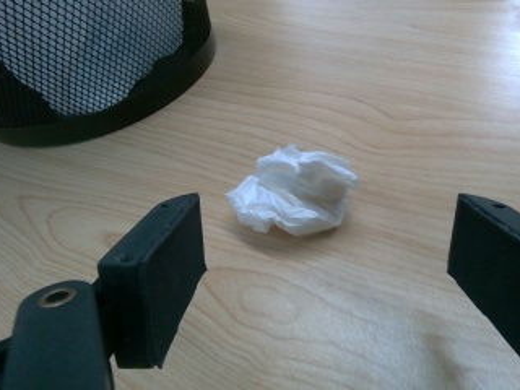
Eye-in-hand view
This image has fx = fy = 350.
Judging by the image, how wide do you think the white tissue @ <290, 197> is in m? 0.045 m
